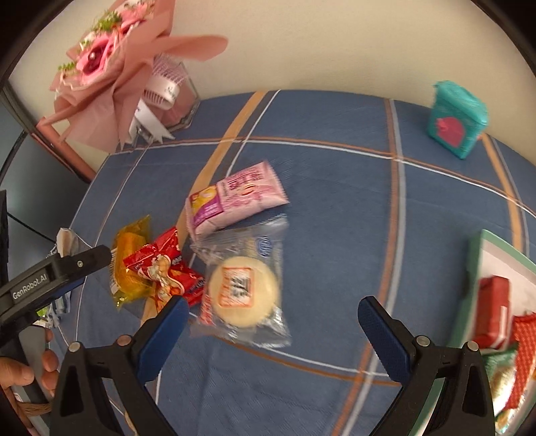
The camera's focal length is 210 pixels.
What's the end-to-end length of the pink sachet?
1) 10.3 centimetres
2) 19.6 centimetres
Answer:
1
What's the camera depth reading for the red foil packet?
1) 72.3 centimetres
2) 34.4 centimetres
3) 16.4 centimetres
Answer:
3
